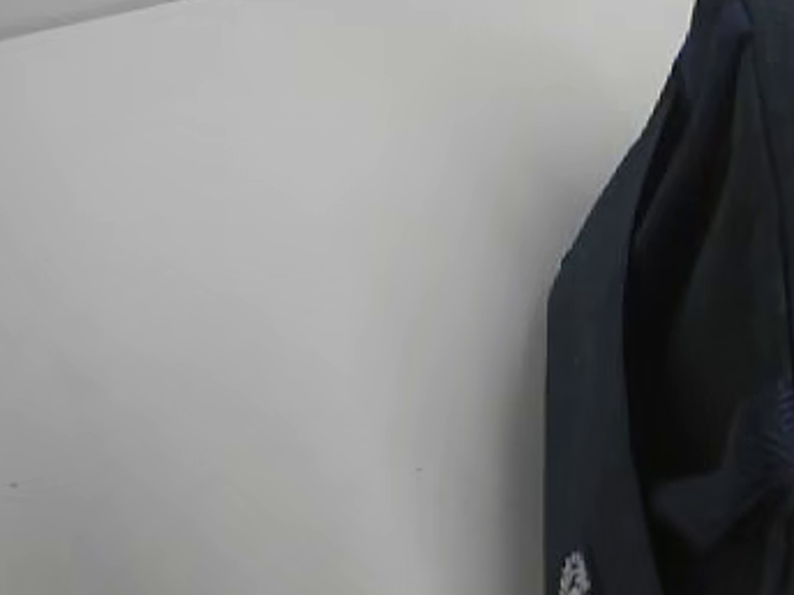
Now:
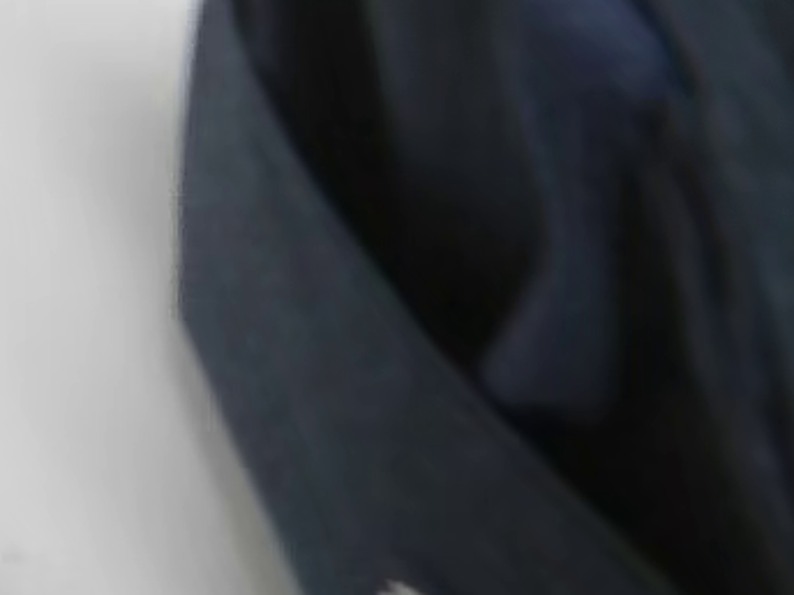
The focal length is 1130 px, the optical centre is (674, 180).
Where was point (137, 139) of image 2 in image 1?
[572, 150]
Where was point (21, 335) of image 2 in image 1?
[477, 259]
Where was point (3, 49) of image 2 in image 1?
[504, 64]
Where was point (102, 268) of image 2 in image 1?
[532, 231]
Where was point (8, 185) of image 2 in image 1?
[489, 159]
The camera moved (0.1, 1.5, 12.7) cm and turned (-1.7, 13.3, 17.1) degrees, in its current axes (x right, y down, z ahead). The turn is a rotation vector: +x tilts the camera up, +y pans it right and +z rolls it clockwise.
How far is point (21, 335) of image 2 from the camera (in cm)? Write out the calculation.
Same point in image 1: (477, 259)
Lens distortion: too large to triangulate
Depth ≈ 29.8 cm
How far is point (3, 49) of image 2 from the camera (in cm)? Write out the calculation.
Same point in image 1: (504, 64)
Lens distortion: too large to triangulate
Depth ≈ 35.2 cm
